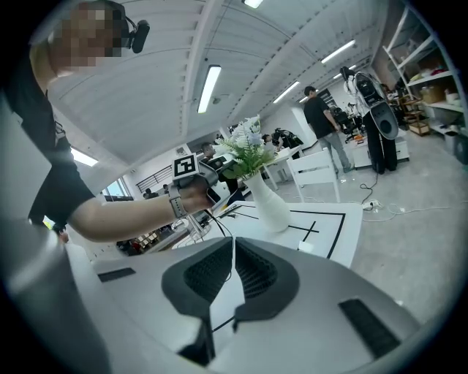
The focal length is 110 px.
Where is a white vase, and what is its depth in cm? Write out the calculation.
Location: (273, 210)
Opposite edges: (257, 207), (279, 197)
Size in the image = sqrt((279 - 257)^2 + (207 - 197)^2) = 24 px
True size ≈ 7.2 cm
Depth = focal length * true size / size in the image = 110 * 7.2 / 24 = 33.0 cm
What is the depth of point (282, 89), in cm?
326.2
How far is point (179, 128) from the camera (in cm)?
286.8
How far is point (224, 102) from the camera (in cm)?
283.1
